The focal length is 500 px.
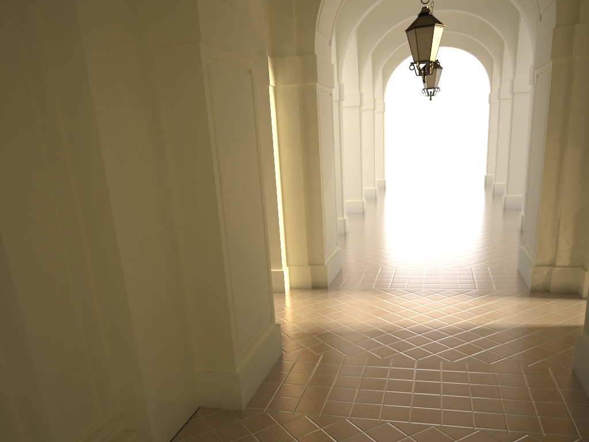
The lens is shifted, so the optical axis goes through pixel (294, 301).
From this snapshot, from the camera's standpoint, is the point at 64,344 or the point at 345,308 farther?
the point at 345,308

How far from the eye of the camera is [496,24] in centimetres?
1513

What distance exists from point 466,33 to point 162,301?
61.5ft

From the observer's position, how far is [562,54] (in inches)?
291

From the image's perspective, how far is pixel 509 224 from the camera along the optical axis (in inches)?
559

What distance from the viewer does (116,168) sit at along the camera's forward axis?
4.00m

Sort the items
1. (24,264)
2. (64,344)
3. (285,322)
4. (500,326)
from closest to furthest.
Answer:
1. (24,264)
2. (64,344)
3. (500,326)
4. (285,322)

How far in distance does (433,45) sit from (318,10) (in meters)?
2.64

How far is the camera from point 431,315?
25.4ft

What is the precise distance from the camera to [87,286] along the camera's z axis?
4.14 meters

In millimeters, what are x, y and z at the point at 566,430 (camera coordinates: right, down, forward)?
(2521, 1197, 4663)

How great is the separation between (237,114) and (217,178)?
2.93 feet

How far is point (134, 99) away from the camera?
13.8ft

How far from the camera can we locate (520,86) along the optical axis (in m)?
15.4

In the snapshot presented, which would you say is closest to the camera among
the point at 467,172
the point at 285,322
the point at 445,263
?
the point at 285,322

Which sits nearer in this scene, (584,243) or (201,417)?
(201,417)

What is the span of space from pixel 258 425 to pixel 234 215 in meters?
2.15

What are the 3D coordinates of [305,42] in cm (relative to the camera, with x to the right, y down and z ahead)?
(18, -425, 829)

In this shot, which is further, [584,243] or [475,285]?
[475,285]

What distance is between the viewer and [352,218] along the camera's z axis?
16.9 meters

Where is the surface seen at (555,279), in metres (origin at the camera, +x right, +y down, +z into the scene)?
(4.30, -0.35, 8.30)

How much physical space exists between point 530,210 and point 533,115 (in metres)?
1.67

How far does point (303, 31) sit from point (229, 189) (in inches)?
184
